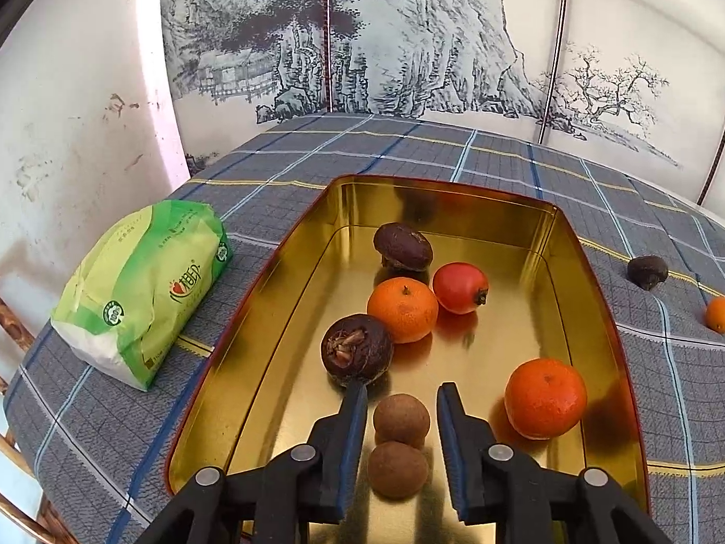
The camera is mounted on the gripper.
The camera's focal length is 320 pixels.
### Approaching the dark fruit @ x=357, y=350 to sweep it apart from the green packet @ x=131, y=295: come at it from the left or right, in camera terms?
Left

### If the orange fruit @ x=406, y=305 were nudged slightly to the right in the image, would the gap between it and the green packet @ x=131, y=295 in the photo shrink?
No

